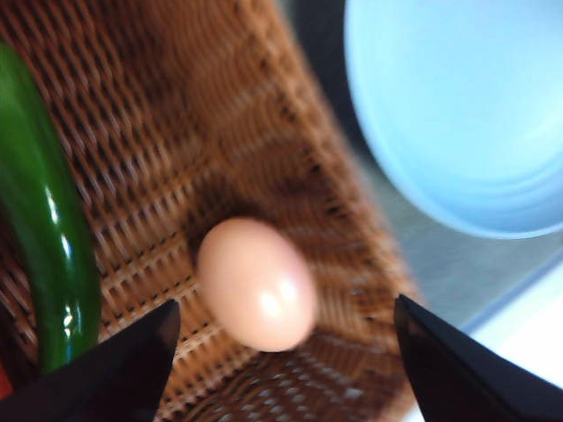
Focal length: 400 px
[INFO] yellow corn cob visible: NO
[INFO] distance from the pinkish egg at column 257, row 284 to the spot at column 452, row 183: 152 mm
[INFO] the spot at column 348, row 105 depth beyond the spot at column 362, row 216: 66 mm
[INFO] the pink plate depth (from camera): Not in this picture
[INFO] camera-to-green vegetable distance: 143 mm
